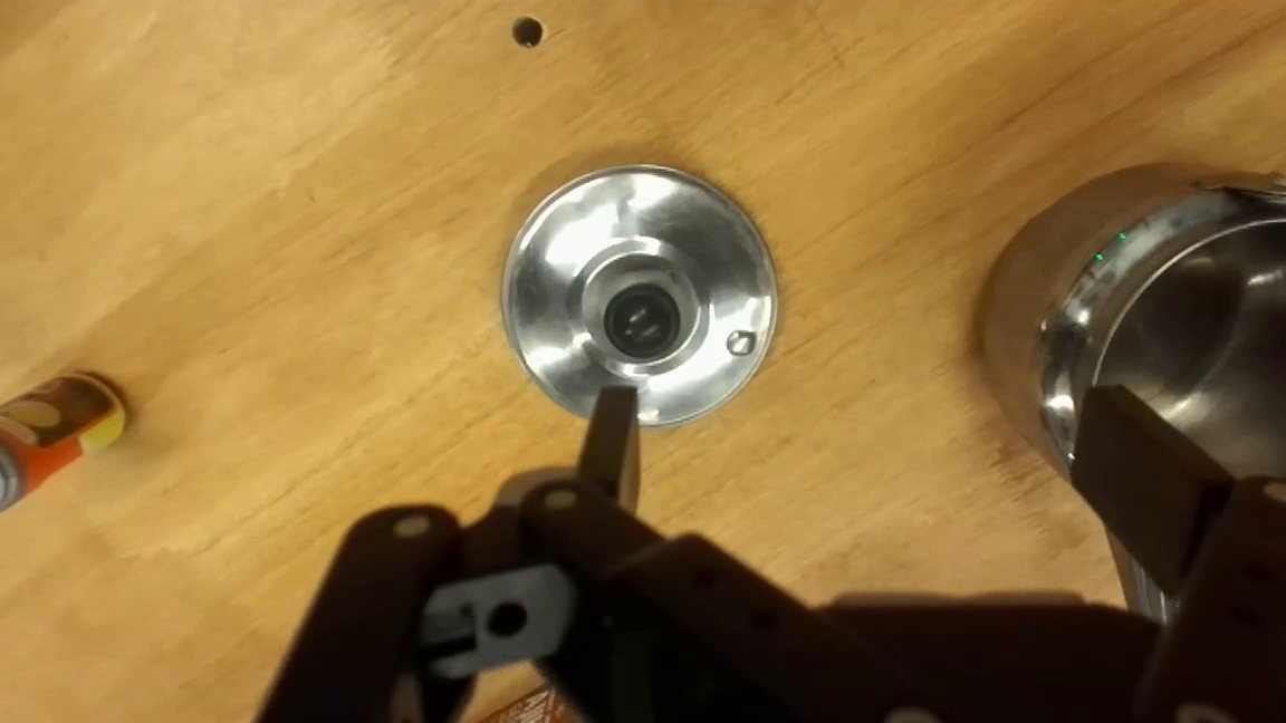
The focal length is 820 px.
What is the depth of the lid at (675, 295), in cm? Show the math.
Actual span ≈ 9.4 cm
Endpoints: (502, 295), (776, 295)
Apparent span = 776 - 502 = 274 px
Depth = focal length · actual span / apparent span = 820 · 9.4 / 274 = 28.1 cm
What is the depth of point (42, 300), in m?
0.281
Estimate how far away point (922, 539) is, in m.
0.330
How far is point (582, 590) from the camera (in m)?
0.101
